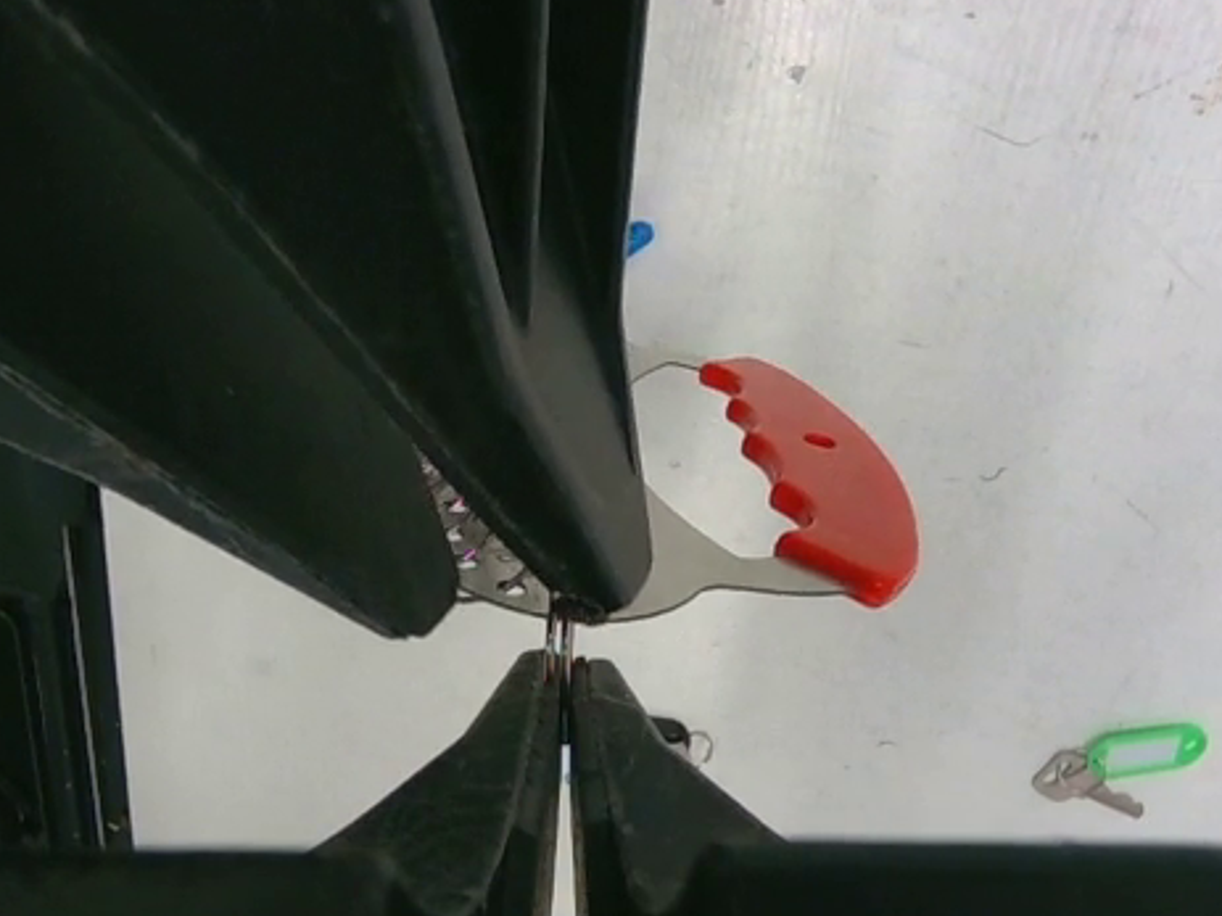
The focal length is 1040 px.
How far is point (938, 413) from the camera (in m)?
0.36
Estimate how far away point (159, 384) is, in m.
0.08
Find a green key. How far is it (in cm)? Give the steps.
Pixel: (1152, 748)
Endpoints: (1089, 758), (1207, 742)
Apparent size = sqrt((1207 - 1089)^2 + (758 - 742)^2) = 119 px
Actual size: about 4.8 cm
Depth = focal length * actual size / apparent size = 1040 * 4.8 / 119 = 41.9 cm
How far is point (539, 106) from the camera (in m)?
0.08
